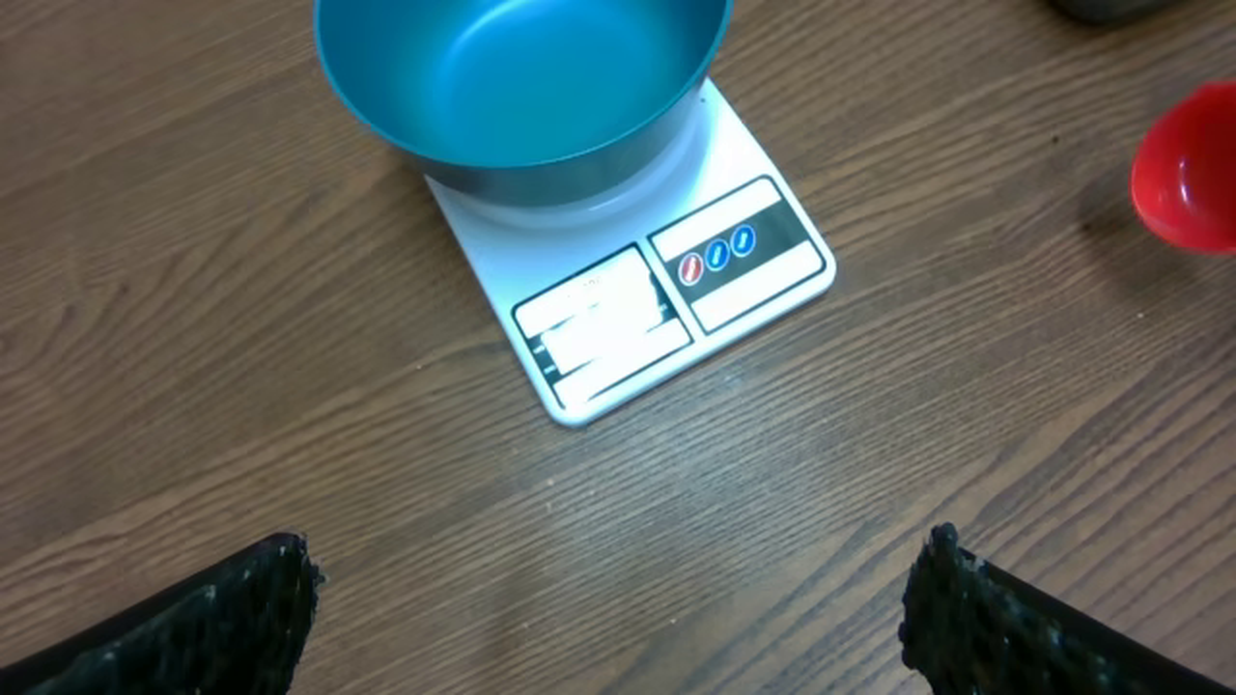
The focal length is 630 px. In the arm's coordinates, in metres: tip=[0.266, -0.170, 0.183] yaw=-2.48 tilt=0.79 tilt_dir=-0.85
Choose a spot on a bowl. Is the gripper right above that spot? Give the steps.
Bowl: pixel (516, 78)
Where the gripper would land: (644, 567)
Error right in the picture ≈ -0.060 m
Error up in the picture ≈ 0.226 m
Picture right, in the arm's axes = (cos(yaw), sin(yaw)) = (cos(-2.48), sin(-2.48)) = (-0.789, -0.614)
Picture up, in the arm's axes = (-sin(yaw), cos(yaw)) = (0.614, -0.789)
Move = error right * picture right + error up * picture up = -0.060 * (-0.789, -0.614) + 0.226 * (0.614, -0.789) = (0.186, -0.141) m
New position = tip + move = (0.266, -0.170) + (0.186, -0.141) = (0.452, -0.311) m
Length of the move = sqrt(0.186^2 + (-0.141)^2) = 0.233 m
Lined up (within 0.02 m)? 0.233 >= 0.02, so no
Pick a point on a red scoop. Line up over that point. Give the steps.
Red scoop: pixel (1188, 165)
Where the gripper would land: (644, 567)
Error right in the picture ≈ 0.228 m
Error up in the picture ≈ 0.157 m
Picture right, in the arm's axes = (cos(yaw), sin(yaw)) = (cos(-2.48), sin(-2.48)) = (-0.789, -0.614)
Picture up, in the arm's axes = (-sin(yaw), cos(yaw)) = (0.614, -0.789)
Move = error right * picture right + error up * picture up = 0.228 * (-0.789, -0.614) + 0.157 * (0.614, -0.789) = (-0.083, -0.264) m
New position = tip + move = (0.266, -0.170) + (-0.083, -0.264) = (0.183, -0.434) m
Length of the move = sqrt((-0.083)^2 + (-0.264)^2) = 0.277 m
Lined up to begin with (within 0.02 m)? 0.277 >= 0.02, so no
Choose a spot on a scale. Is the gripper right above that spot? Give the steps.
Scale: pixel (665, 300)
Where the gripper would land: (644, 567)
Error right in the picture ≈ 0.012 m
Error up in the picture ≈ 0.118 m
Picture right, in the arm's axes = (cos(yaw), sin(yaw)) = (cos(-2.48), sin(-2.48)) = (-0.789, -0.614)
Picture up, in the arm's axes = (-sin(yaw), cos(yaw)) = (0.614, -0.789)
Move = error right * picture right + error up * picture up = 0.012 * (-0.789, -0.614) + 0.118 * (0.614, -0.789) = (0.063, -0.100) m
New position = tip + move = (0.266, -0.170) + (0.063, -0.100) = (0.329, -0.270) m
Length of the move = sqrt(0.063^2 + (-0.100)^2) = 0.118 m
Lined up (within 0.02 m)? 0.118 >= 0.02, so no
